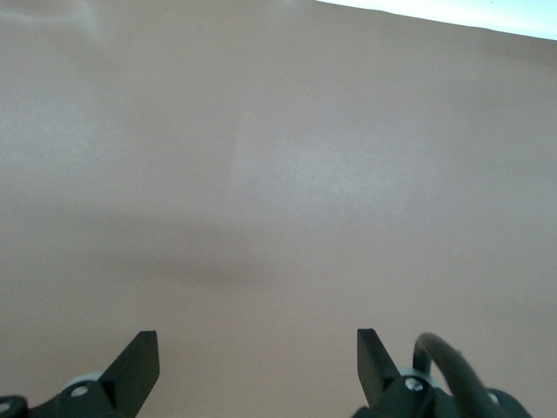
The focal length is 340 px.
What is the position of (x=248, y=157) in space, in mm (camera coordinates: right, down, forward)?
(-59, -98, 620)

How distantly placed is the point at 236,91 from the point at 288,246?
0.985ft

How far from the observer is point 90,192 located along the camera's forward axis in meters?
0.620

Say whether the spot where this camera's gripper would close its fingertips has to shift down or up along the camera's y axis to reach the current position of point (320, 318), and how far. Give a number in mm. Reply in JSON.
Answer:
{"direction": "down", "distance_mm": 146}

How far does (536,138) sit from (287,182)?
0.473m

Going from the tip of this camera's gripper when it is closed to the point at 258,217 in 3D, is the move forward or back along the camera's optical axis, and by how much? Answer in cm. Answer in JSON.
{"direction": "forward", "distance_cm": 46.4}

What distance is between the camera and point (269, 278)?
0.635 m

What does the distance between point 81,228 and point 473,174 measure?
0.741 meters

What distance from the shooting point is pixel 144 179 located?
62.0 centimetres

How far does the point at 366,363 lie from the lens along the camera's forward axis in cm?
13.4

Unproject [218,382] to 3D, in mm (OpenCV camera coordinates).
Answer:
(-121, 333, 647)

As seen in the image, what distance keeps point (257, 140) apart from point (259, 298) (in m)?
0.295

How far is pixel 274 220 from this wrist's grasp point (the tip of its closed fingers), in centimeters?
46.6

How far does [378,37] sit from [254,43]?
225 mm

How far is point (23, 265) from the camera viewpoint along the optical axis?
62.6cm

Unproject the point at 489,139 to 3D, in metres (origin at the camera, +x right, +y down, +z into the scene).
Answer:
(0.390, -0.132, 0.624)

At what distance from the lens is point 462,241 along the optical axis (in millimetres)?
635

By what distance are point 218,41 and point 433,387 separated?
0.640 meters

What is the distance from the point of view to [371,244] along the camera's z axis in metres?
0.633

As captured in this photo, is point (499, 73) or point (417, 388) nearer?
point (417, 388)

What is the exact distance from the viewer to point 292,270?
2.082 feet

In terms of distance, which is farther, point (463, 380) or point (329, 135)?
point (329, 135)

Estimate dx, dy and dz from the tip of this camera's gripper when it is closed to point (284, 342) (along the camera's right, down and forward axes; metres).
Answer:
(0.018, 0.193, 0.479)

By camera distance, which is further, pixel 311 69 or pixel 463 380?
pixel 311 69

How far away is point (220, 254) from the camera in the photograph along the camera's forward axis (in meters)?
0.631
